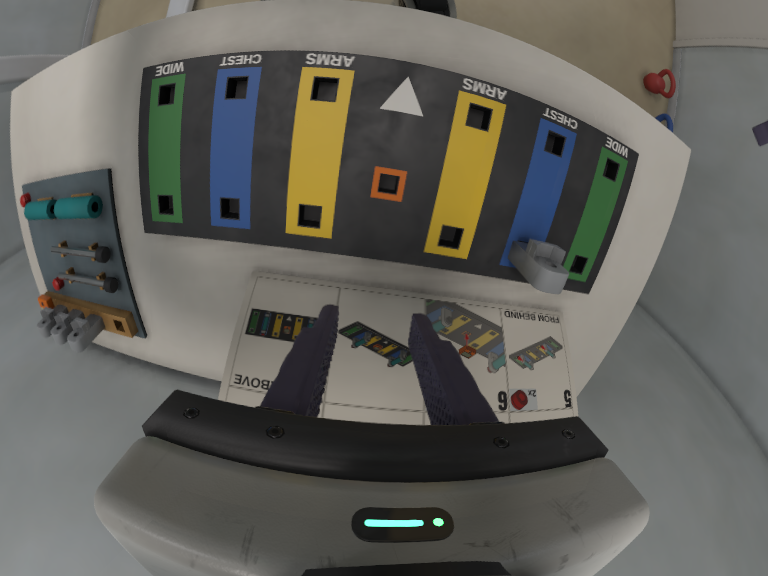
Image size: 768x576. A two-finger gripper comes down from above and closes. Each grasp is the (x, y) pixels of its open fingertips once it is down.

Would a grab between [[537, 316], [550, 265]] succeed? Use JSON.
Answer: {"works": false, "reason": "finger_hits_object"}

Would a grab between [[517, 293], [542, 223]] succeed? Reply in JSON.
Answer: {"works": true}

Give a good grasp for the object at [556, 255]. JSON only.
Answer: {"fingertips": [[528, 288], [555, 238]]}

